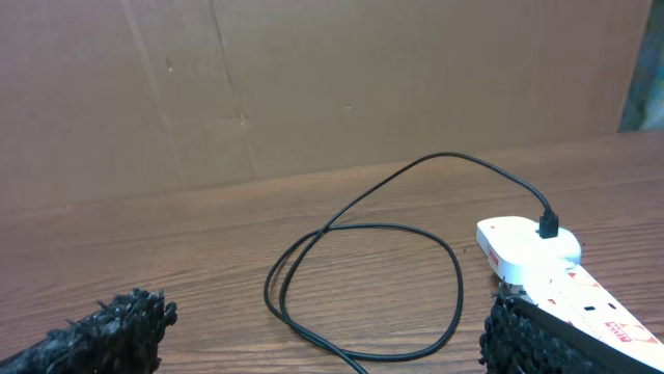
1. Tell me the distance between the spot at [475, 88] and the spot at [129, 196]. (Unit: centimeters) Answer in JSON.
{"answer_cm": 68.8}
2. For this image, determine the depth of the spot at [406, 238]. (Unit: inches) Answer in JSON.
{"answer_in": 16.4}
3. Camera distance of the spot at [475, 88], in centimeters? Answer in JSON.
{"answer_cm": 57.0}
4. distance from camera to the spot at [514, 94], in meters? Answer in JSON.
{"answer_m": 0.572}
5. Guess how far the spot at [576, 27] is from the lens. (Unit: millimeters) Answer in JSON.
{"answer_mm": 524}
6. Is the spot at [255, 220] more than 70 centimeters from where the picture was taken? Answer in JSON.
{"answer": false}
